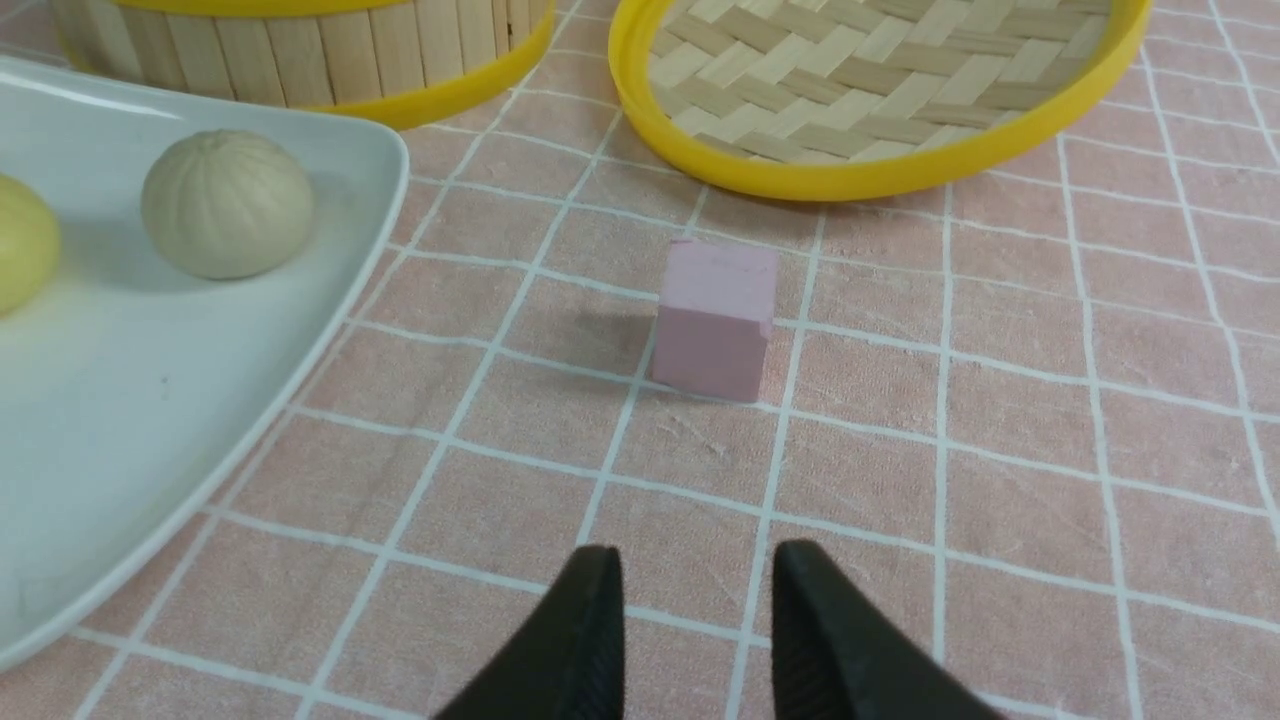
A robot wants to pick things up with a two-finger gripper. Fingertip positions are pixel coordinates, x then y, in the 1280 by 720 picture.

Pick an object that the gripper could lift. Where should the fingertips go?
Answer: [[133, 224], [345, 241]]

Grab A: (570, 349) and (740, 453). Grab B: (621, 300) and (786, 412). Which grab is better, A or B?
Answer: B

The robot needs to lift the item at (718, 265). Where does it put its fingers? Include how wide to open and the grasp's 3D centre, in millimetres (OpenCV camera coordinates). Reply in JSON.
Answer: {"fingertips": [[625, 329], [800, 355]], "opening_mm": 56, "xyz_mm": [17, -11, 289]}

